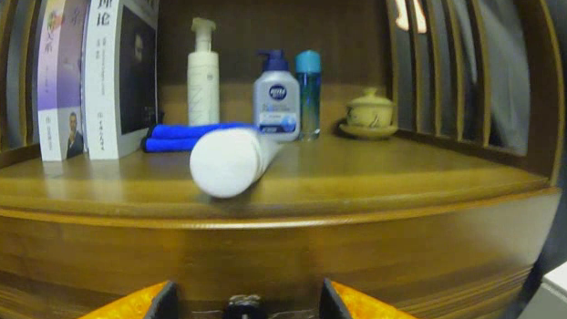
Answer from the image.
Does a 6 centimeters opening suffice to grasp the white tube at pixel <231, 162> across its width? yes
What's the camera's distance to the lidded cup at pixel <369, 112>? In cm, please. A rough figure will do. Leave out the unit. 40
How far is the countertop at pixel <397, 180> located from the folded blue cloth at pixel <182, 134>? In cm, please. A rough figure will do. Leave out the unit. 23
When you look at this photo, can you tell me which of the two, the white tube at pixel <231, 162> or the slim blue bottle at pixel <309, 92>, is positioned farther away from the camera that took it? slim blue bottle
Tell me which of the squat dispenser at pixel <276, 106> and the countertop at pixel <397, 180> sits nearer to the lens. countertop
